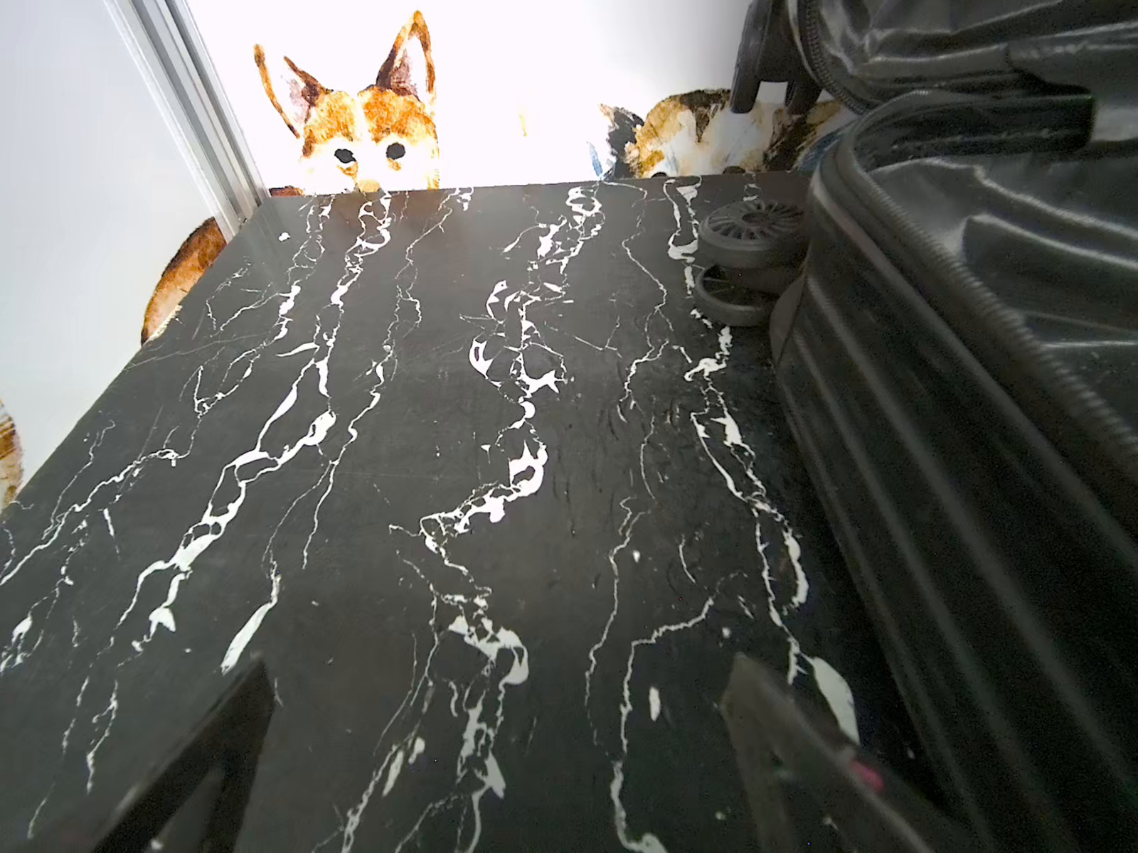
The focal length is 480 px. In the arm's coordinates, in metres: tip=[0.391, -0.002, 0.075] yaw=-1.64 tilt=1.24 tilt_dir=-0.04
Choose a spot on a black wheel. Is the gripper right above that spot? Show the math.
Black wheel: at (751, 235)
Spot straight below the gripper: (521, 759)
Offset right in the picture ≈ 0.116 m
Offset up in the picture ≈ 0.185 m
Picture right, in the arm's axes = (cos(yaw), sin(yaw)) = (cos(-1.64), sin(-1.64)) = (-0.069, -0.998)
Picture up, in the arm's axes = (-sin(yaw), cos(yaw)) = (0.998, -0.069)
Move = offset right * picture right + offset up * picture up = 0.116 * (-0.069, -0.998) + 0.185 * (0.998, -0.069) = (0.177, -0.129) m
Goal = tip + move = (0.391, -0.002) + (0.177, -0.129) = (0.568, -0.131) m
Length of the move = sqrt(0.177^2 + (-0.129)^2) = 0.219 m
Lined up (within 0.02 m)? 0.219 >= 0.02, so no
